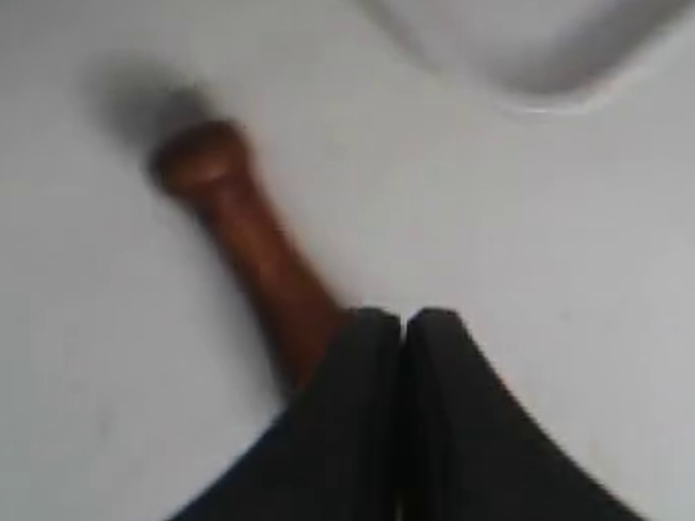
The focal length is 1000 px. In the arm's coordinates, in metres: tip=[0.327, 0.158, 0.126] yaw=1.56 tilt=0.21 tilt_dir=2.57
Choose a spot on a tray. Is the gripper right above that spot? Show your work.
Tray: at (554, 80)
Going straight down, the gripper lands at: (328, 195)
Gap right in the picture ~ 0.056 m
Gap up in the picture ~ 0.029 m
Picture right, in the arm's axes = (cos(yaw), sin(yaw)) = (cos(1.56), sin(1.56)) = (0.011, 1.000)
Picture up, in the arm's axes = (-sin(yaw), cos(yaw)) = (-1.000, 0.011)
Move = gap right * picture right + gap up * picture up = 0.056 * (0.011, 1.000) + 0.029 * (-1.000, 0.011) = (-0.028, 0.056) m
New position = tip + move = (0.327, 0.158) + (-0.028, 0.056) = (0.299, 0.214) m
Distance to move = sqrt((-0.028)**2 + 0.056**2) = 0.063 m
Lined up (within 0.02 m)? 0.063 >= 0.02, so no
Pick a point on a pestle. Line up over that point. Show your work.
Pestle: at (244, 231)
Going straight down, the gripper lands at: (328, 195)
Gap right in the picture ~ -0.020 m
Gap up in the picture ~ -0.007 m
Picture right, in the arm's axes = (cos(yaw), sin(yaw)) = (cos(1.56), sin(1.56)) = (0.011, 1.000)
Picture up, in the arm's axes = (-sin(yaw), cos(yaw)) = (-1.000, 0.011)
Move = gap right * picture right + gap up * picture up = -0.020 * (0.011, 1.000) + (-0.007) * (-1.000, 0.011) = (0.007, -0.020) m
New position = tip + move = (0.327, 0.158) + (0.007, -0.020) = (0.334, 0.138) m
Distance to move = sqrt(0.007**2 + (-0.020)**2) = 0.021 m
Lined up before the move (within 0.02 m)? 0.021 >= 0.02, so no
